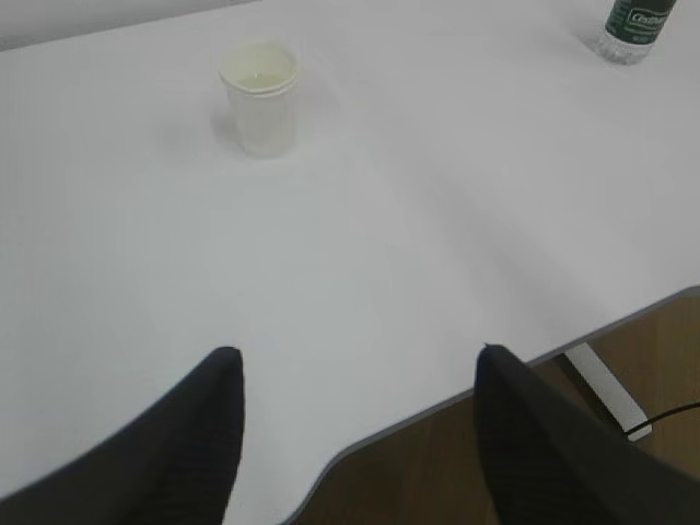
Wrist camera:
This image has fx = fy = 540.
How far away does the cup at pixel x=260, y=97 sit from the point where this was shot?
It's 447mm away.
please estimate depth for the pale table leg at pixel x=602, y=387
Roughly 1151mm.
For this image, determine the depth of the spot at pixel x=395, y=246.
That's 445mm.
